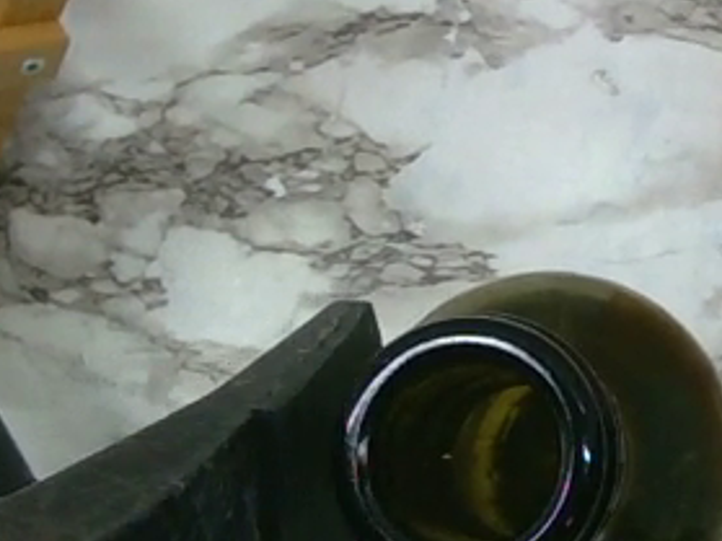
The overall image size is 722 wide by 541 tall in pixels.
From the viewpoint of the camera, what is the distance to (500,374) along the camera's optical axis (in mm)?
115

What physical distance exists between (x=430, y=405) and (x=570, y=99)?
1.033 feet

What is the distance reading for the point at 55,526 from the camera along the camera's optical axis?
0.09 meters

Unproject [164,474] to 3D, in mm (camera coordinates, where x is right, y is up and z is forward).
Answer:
(-15, -16, 96)

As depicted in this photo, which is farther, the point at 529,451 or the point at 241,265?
the point at 241,265

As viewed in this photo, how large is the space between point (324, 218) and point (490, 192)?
0.06 meters

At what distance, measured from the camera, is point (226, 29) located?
44.8cm

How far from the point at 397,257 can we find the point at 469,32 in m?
0.09

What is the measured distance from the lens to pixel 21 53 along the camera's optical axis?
0.36 metres

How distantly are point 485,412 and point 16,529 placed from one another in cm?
4.9

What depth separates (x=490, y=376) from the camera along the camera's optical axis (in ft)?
0.38

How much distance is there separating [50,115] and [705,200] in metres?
0.25

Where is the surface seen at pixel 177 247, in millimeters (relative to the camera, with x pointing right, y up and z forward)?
(-64, 9, 436)

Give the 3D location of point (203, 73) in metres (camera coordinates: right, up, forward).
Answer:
(-0.058, 0.075, 0.446)

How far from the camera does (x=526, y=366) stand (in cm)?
10.8

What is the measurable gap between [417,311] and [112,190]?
12.5 centimetres

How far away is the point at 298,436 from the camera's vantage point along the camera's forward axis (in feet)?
0.38

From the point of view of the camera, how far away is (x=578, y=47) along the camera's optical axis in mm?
414

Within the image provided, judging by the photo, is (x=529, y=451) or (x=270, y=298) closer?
(x=529, y=451)

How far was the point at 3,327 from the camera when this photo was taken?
1.461 ft
